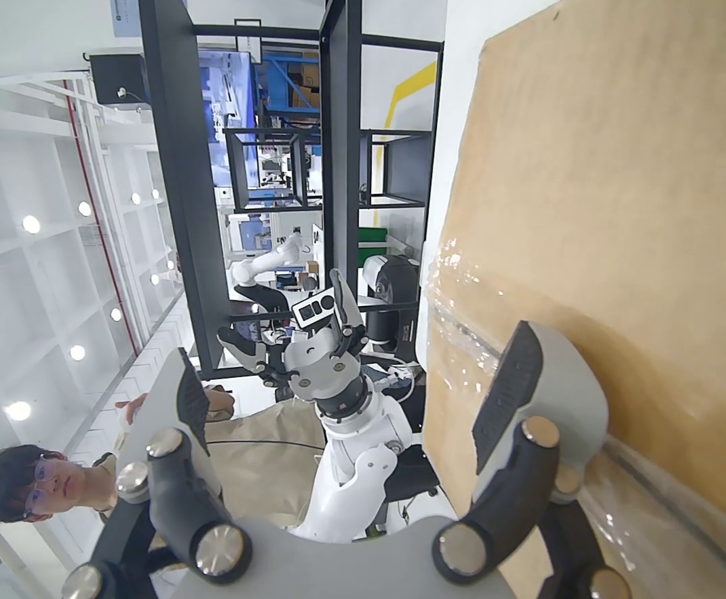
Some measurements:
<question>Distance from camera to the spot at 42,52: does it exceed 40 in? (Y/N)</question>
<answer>Y</answer>
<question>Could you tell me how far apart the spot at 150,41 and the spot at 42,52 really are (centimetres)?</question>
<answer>335.7 cm</answer>
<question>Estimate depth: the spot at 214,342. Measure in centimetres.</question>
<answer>70.3 cm</answer>
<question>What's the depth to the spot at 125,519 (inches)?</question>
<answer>2.7 in</answer>
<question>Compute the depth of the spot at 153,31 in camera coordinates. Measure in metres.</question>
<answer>0.503 m</answer>
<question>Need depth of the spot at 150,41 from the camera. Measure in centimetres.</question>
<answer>50.5 cm</answer>
